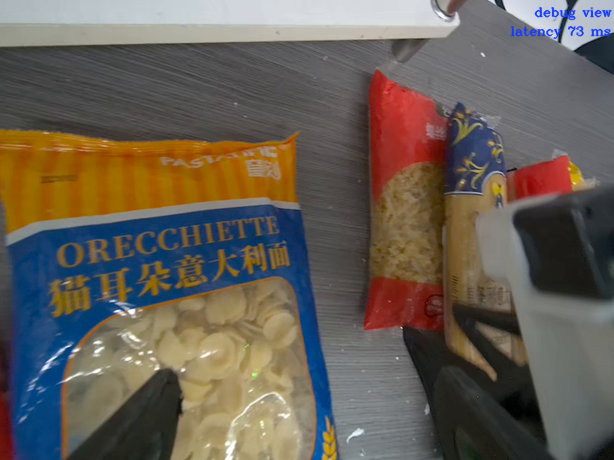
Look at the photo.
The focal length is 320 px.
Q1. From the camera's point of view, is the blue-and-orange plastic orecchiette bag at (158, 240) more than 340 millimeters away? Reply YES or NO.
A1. NO

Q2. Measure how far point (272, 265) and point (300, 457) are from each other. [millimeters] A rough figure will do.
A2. Around 103 millimeters

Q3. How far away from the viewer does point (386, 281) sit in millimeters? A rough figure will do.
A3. Around 256 millimeters

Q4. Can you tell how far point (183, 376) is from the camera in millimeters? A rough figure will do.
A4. Around 166 millimeters

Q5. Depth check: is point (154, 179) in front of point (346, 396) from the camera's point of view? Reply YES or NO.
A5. YES

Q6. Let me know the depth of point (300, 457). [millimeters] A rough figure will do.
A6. Around 189 millimeters

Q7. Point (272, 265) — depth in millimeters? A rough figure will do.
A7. Around 199 millimeters

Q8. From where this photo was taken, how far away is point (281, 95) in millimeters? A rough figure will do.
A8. Around 282 millimeters

